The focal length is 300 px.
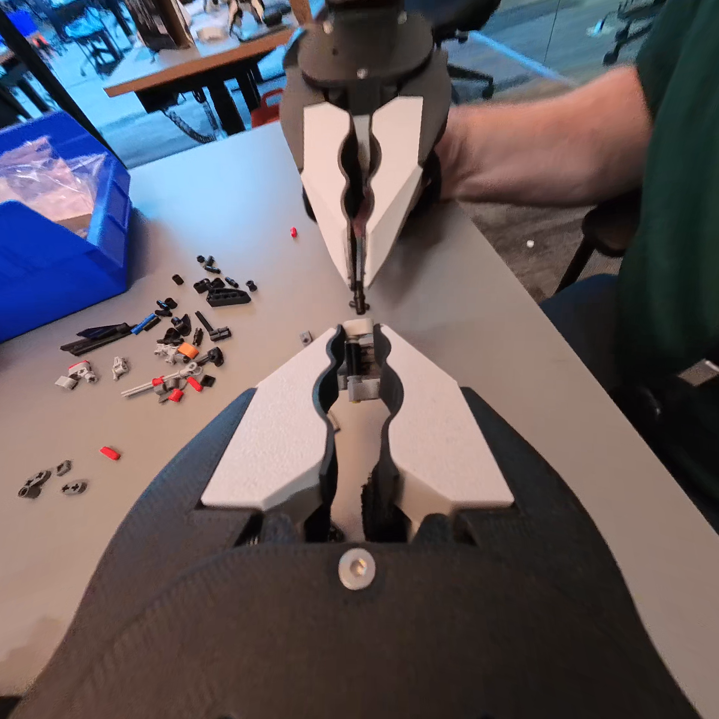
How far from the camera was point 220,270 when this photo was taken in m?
0.295

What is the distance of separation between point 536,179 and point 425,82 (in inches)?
6.79

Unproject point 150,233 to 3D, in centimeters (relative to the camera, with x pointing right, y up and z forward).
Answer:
(-24.9, 15.0, 35.9)

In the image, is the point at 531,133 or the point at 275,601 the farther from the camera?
the point at 531,133

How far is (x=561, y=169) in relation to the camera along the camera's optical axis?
26.7 centimetres

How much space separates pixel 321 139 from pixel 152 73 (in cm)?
151.5

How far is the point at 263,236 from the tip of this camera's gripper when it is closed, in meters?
0.225

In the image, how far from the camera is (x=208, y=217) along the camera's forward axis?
1.165 feet

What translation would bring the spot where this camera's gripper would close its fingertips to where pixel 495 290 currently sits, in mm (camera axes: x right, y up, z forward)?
(102, 36, 75)

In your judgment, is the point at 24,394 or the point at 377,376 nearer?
the point at 377,376

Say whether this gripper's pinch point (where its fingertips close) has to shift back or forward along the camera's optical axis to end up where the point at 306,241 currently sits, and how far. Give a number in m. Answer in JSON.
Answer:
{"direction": "forward", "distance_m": 0.147}

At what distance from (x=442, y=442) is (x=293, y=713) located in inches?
2.12

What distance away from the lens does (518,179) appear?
0.270 meters

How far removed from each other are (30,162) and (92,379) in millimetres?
282

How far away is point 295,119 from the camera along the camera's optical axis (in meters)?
0.161

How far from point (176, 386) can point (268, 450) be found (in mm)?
193

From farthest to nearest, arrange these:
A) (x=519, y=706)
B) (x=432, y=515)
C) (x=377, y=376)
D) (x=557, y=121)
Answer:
(x=557, y=121)
(x=377, y=376)
(x=432, y=515)
(x=519, y=706)

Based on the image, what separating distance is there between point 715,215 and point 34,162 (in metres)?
0.583

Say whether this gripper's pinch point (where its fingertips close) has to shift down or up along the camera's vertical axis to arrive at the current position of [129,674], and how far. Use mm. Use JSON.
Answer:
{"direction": "down", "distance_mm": 56}

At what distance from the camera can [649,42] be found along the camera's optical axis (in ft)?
0.750

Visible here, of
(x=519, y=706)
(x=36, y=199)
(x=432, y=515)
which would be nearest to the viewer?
(x=519, y=706)

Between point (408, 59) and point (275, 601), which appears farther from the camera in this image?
point (408, 59)

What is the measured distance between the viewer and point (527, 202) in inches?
11.55

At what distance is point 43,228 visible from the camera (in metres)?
0.235

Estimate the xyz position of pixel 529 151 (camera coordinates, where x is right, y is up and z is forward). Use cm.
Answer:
(14.5, 17.8, 25.8)

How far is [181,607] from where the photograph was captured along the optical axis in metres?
0.045

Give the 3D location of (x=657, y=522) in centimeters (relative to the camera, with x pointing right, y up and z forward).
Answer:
(13.9, -7.6, 14.0)
